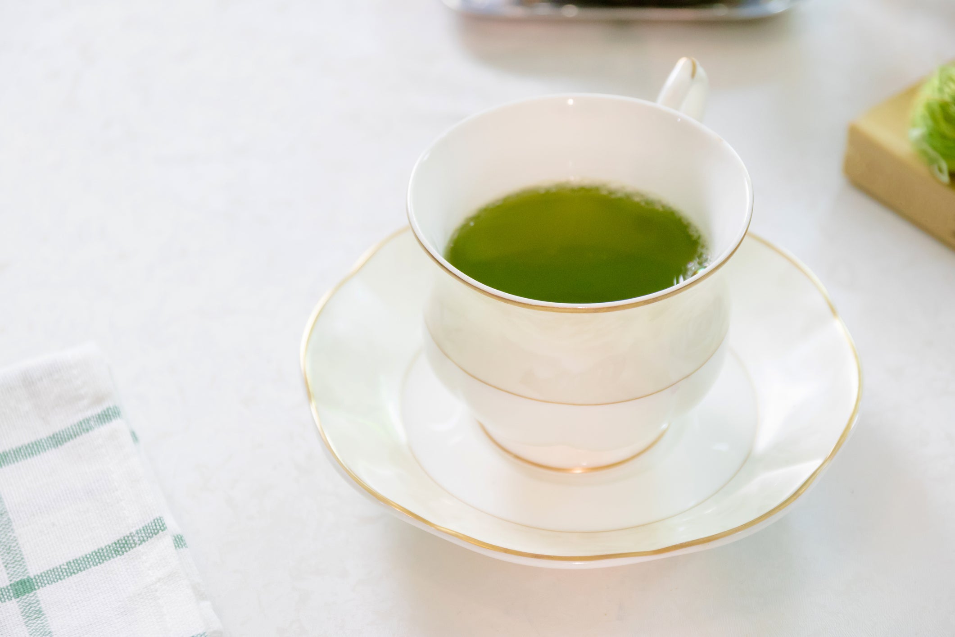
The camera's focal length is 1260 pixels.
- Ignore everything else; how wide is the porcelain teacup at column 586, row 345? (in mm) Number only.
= 92
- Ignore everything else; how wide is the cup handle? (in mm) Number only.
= 13
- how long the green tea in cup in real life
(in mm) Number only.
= 68
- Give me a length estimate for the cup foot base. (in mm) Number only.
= 42
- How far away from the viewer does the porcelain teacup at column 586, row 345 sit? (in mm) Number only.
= 290
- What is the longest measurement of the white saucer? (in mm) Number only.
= 138
